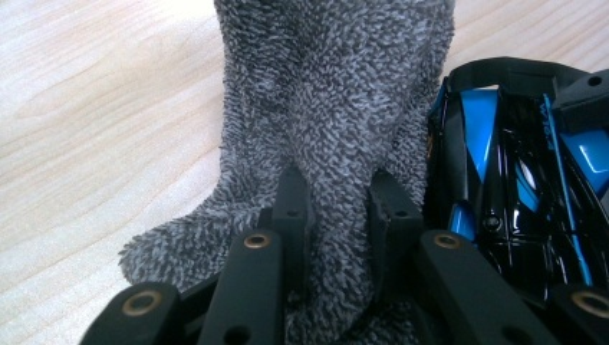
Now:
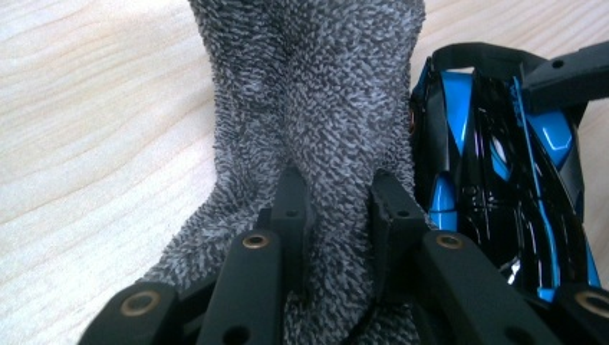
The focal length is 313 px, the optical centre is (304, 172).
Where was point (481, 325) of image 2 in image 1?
on the gripper
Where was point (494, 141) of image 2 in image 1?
[522, 166]
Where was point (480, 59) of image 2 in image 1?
[505, 76]
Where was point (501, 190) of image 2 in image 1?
[528, 222]
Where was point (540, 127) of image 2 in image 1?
[578, 147]
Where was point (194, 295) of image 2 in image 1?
on the gripper
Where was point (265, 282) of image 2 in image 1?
on the gripper
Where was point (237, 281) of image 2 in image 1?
on the gripper
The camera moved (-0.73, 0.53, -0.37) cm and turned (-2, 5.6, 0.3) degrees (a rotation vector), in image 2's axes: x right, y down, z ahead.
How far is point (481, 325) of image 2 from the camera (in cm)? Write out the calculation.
Same point in image 1: it moves with the camera, so can't triangulate
Depth ≈ 4.7 cm
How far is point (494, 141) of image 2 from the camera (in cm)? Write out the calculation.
Same point in image 1: (522, 166)
Lens distortion: small
Without the rotation = (522, 166) rotated by (2, -5.6, -0.3) degrees = (480, 155)
Shift in x = 480 − 494 = -14 px
Pixels from centre = 480 − 304 = 176 px
Depth = (focal length × move right − pixels from centre × move ahead) ÷ shift = (313 × (-0.73) − 176 × (-0.37)) ÷ (-14) = (-228.49 − (-65.12)) ÷ (-14) = -163.37 ÷ (-14) = 11.7 cm
